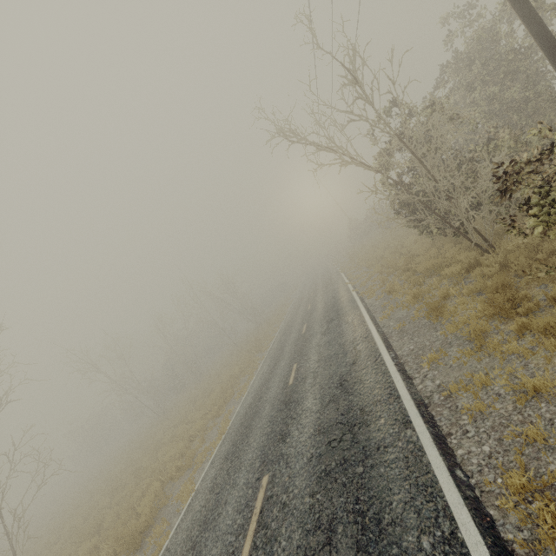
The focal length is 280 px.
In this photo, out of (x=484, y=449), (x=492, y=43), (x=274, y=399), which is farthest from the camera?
(x=492, y=43)

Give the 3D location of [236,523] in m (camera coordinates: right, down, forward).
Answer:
(-0.84, 5.00, 5.66)

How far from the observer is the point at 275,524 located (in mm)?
4887

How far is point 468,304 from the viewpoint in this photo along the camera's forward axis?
7.08 meters

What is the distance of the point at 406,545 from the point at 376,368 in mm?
4123

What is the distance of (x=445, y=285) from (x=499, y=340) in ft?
11.7

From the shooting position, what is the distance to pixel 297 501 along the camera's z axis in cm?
499

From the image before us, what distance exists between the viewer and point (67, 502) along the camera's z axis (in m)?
25.0

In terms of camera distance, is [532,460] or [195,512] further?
[195,512]

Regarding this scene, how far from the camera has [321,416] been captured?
22.7ft

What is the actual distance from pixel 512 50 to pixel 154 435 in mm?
30017

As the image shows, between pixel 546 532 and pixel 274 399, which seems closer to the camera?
pixel 546 532

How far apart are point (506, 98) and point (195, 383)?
34973mm

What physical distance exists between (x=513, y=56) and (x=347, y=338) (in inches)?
459

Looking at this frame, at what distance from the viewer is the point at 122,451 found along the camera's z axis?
2808 centimetres

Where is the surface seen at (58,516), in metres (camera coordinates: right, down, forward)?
(-17.82, 19.37, 22.58)

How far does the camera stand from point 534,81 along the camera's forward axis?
10164 millimetres

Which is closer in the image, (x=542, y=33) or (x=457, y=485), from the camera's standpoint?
(x=457, y=485)

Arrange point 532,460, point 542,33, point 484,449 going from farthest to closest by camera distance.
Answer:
point 542,33
point 484,449
point 532,460

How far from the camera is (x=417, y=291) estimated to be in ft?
31.0

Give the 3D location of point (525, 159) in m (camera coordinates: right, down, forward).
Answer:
(4.59, -2.20, 5.16)
